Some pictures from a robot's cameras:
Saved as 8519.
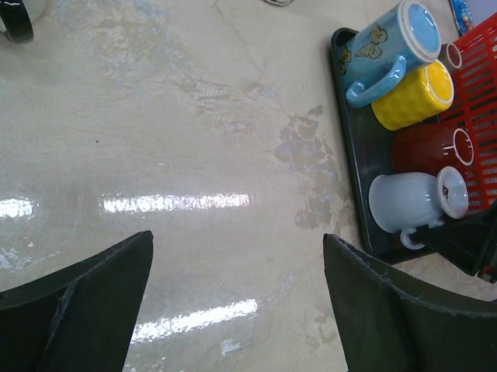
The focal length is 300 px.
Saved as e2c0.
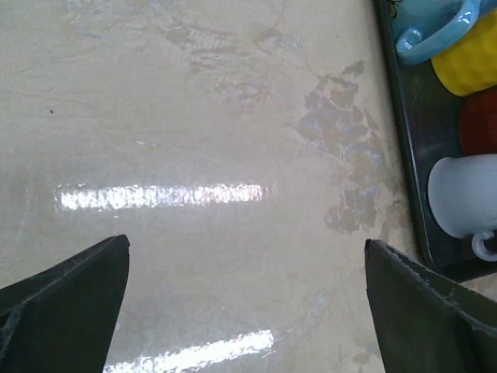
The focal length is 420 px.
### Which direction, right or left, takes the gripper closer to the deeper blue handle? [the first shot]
Right

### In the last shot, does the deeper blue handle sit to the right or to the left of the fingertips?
Right

